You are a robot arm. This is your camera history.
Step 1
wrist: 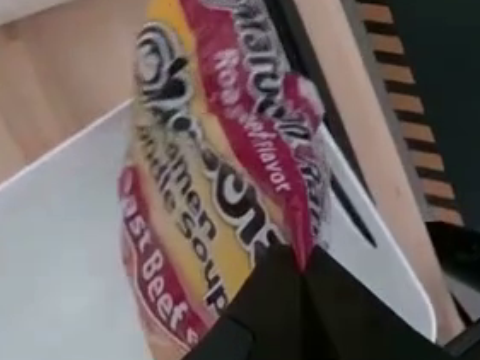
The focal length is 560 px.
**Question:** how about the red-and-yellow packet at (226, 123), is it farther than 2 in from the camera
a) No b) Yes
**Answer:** b

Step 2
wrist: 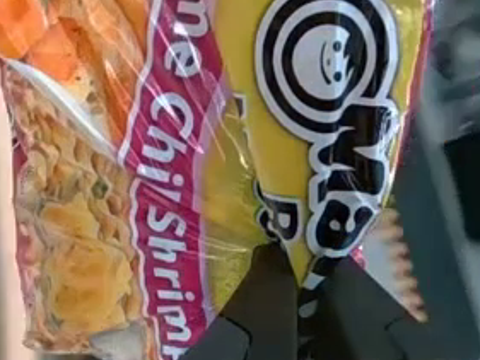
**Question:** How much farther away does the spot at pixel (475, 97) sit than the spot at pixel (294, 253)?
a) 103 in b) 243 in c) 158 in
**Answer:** a

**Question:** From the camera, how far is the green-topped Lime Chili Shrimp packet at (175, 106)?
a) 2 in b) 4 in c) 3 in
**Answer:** b

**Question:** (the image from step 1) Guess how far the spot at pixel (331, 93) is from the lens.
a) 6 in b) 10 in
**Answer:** b

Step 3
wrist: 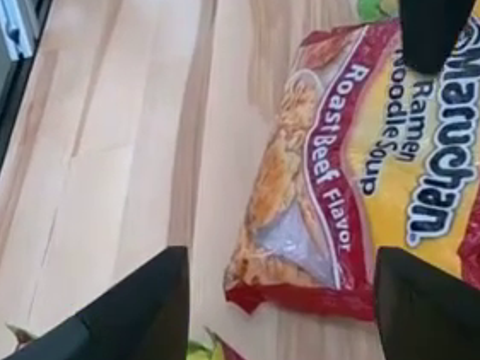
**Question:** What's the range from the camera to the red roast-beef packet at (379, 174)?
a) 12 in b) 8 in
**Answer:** b

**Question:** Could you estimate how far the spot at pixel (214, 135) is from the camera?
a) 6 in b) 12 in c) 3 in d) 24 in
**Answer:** b

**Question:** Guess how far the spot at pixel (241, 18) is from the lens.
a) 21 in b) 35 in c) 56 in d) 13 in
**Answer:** d

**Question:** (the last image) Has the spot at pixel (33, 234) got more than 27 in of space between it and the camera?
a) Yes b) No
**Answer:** b

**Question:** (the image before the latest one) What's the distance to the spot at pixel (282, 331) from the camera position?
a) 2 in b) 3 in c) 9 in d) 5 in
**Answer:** b

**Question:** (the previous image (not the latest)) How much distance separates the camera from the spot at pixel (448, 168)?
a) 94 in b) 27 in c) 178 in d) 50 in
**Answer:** a

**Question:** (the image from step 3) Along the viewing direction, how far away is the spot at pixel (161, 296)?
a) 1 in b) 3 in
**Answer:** b

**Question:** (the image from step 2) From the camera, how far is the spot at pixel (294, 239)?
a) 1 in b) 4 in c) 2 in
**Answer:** b

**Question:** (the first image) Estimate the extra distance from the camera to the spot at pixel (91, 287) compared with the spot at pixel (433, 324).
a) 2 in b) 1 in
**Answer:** a

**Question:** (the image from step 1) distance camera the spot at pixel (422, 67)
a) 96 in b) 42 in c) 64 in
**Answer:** b

